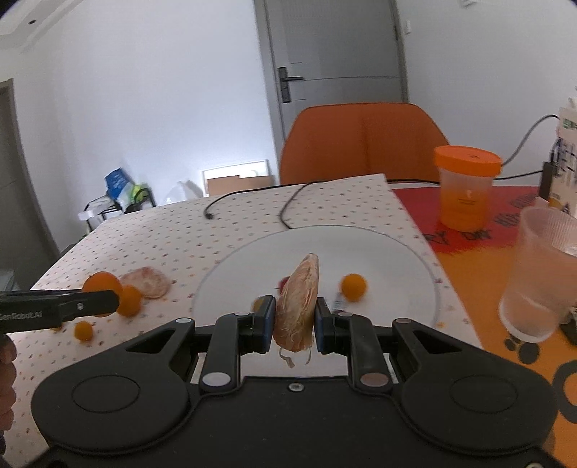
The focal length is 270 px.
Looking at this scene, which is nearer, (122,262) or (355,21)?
(122,262)

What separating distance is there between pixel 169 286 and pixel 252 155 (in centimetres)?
151.3

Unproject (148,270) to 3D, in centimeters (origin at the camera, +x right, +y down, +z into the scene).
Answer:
(-18.9, 4.0, 30.6)

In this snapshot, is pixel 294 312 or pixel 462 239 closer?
pixel 294 312

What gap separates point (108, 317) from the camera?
25.9cm

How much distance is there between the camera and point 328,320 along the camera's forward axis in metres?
0.100

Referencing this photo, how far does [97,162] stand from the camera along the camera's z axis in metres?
1.676

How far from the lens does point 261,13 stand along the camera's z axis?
1193mm

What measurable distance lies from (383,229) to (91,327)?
0.392 m

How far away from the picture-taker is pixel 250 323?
0.099 m

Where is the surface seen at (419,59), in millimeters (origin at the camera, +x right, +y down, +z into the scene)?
(671, -983, 1115)

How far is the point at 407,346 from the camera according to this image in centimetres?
7.0

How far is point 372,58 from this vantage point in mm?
1324

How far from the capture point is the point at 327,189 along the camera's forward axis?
49.3 centimetres

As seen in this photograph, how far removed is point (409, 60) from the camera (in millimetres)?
1240

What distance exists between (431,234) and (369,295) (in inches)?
6.33

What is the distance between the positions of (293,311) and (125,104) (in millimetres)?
2086

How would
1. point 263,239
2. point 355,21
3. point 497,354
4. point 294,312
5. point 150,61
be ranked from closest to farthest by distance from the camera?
point 294,312 < point 497,354 < point 263,239 < point 355,21 < point 150,61

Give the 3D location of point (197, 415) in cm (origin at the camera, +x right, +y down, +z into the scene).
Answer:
(-2.0, 3.6, 4.3)

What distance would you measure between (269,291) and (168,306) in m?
0.119

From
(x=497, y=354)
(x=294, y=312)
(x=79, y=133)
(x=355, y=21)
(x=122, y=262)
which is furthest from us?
(x=79, y=133)

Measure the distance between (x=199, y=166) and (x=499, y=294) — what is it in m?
1.826

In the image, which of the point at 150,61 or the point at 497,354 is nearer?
the point at 497,354
